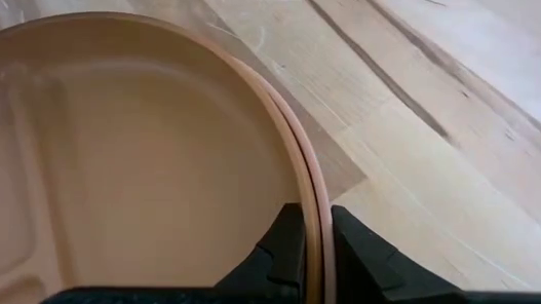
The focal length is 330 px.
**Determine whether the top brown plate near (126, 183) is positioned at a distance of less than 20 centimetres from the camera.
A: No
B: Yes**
B

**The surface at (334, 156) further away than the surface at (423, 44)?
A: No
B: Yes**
A

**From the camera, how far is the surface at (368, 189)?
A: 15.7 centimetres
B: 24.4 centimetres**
A

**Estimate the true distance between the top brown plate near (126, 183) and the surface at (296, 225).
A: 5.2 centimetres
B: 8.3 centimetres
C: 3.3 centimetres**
B

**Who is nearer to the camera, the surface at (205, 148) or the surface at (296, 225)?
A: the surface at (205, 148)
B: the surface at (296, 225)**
B

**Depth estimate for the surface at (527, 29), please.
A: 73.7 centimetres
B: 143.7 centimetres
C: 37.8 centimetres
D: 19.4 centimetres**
D

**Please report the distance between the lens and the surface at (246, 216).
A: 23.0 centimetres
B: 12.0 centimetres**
B

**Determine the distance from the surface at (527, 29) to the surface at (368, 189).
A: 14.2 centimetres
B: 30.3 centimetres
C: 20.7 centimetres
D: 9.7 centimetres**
A

